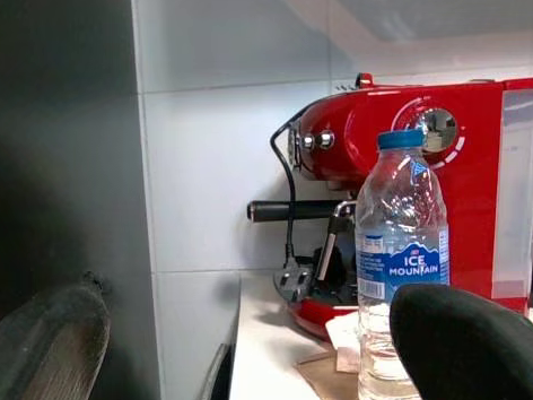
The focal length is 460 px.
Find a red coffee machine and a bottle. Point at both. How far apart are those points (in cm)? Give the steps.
Red coffee machine: pixel (483, 125), depth ≈ 44.9 cm
Bottle: pixel (400, 233), depth ≈ 30.0 cm
Offset in the image plane ≈ 18.2 cm
Depth offset = 44.9 - 30.0 = 14.9 cm
Distance = √(offset in the image plane² + depth offset²) = √(18.2² + 14.9²) = 23.5 cm
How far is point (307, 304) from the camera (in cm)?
53.6
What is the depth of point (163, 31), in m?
0.68
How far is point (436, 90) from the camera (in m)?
0.45
